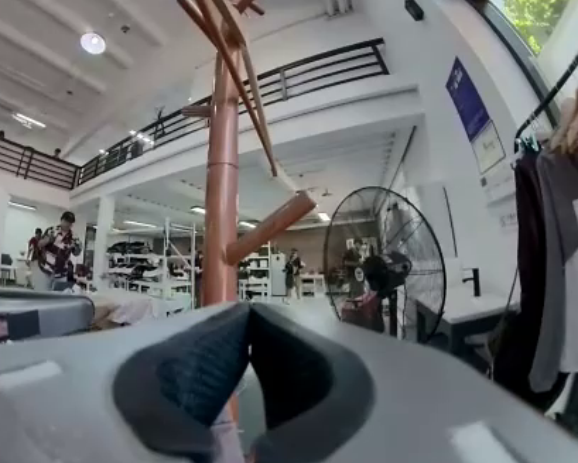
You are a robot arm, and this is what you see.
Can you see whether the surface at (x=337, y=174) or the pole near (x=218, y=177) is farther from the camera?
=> the surface at (x=337, y=174)
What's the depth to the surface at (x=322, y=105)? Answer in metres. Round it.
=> 2.00 m
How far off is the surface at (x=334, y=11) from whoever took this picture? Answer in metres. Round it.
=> 2.41 m
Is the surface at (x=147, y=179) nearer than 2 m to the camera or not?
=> no
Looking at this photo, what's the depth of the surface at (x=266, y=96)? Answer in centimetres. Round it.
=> 254 cm
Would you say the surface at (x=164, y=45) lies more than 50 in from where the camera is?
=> yes
